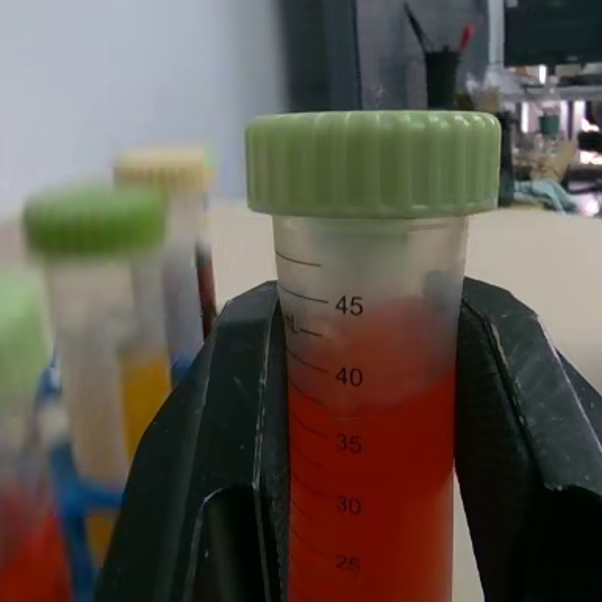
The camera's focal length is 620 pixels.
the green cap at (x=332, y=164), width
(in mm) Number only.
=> 12
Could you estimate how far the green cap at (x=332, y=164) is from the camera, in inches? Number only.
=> 2.8
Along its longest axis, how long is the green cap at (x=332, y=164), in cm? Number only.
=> 3.2
